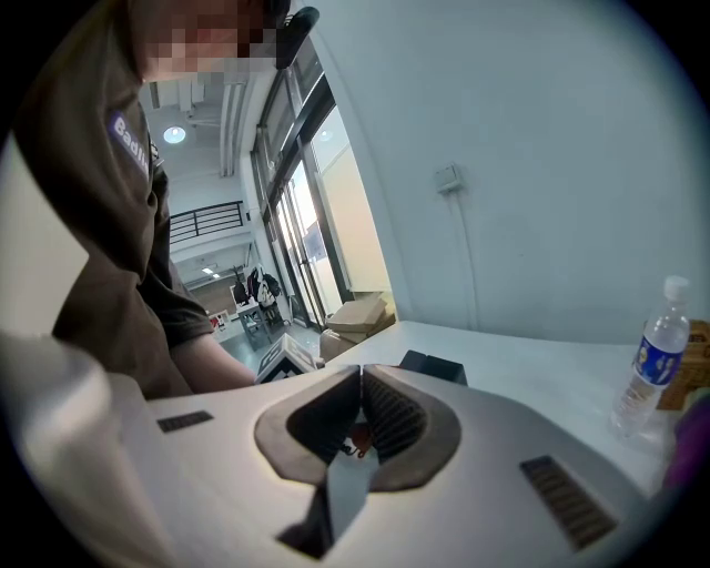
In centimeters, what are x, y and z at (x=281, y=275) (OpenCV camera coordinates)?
(-167.9, -16.3, 356.3)

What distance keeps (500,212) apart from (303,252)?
7.114 ft

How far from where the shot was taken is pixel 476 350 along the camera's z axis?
38.9 cm

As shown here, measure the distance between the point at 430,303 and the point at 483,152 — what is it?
1.885 ft

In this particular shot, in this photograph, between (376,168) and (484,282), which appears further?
(376,168)

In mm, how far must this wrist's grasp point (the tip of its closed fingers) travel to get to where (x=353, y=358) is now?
480

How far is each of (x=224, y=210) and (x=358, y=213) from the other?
4219 millimetres

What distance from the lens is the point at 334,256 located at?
1.65 metres

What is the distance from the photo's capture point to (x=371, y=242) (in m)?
1.24

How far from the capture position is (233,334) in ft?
11.86

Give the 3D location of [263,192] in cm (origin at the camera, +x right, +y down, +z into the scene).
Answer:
(-188.6, -184.1, 291.4)

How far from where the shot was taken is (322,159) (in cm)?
138.2

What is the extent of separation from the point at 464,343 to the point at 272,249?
3.86 m

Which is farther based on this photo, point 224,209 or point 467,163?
point 224,209

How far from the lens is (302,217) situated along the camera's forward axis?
1.99m

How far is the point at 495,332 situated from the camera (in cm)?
48.2

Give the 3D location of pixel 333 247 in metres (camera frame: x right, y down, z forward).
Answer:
(-0.227, -0.346, 1.625)

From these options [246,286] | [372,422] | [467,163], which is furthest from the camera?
[246,286]

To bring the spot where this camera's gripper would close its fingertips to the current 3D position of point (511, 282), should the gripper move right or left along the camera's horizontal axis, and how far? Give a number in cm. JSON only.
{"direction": "right", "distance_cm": 48.7}

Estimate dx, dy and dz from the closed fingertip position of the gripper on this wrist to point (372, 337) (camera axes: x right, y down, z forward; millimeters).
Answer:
(70, 167, 544)

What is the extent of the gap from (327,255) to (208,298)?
165.62 inches

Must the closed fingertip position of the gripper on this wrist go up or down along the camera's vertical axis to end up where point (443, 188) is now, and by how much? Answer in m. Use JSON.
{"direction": "up", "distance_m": 0.365}

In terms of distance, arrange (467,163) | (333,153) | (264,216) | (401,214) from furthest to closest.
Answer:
(264,216) > (333,153) > (401,214) > (467,163)

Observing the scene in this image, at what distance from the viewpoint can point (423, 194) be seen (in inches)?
21.62

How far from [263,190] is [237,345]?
11.049 ft

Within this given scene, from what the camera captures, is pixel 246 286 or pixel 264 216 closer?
pixel 264 216

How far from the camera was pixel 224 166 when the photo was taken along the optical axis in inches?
120.03
